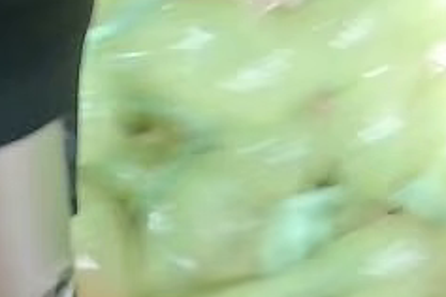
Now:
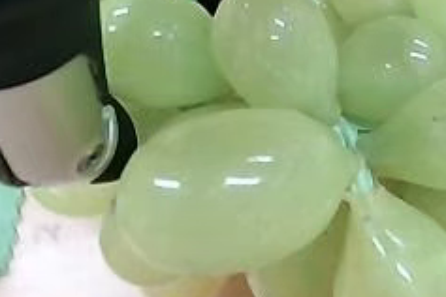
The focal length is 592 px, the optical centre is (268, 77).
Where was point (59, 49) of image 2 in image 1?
on the gripper
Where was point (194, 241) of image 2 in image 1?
out of view
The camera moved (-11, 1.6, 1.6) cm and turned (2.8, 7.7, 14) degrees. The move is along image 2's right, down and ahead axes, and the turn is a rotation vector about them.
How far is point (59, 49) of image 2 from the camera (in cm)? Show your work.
Match in image 1: it moves with the camera, so can't triangulate
Estimated depth ≈ 7.3 cm
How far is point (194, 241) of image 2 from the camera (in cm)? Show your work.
Match in image 1: out of view, so can't triangulate
Estimated depth ≈ 9.6 cm
